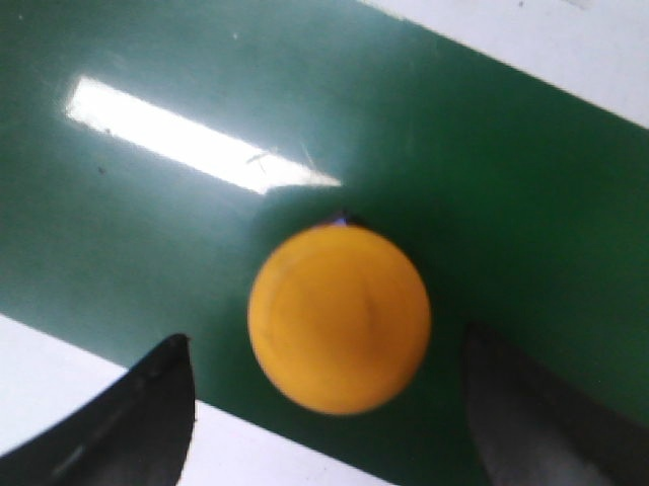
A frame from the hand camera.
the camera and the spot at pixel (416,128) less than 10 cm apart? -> Nope.
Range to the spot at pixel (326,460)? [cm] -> 25.0
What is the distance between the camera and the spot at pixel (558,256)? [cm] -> 17.4
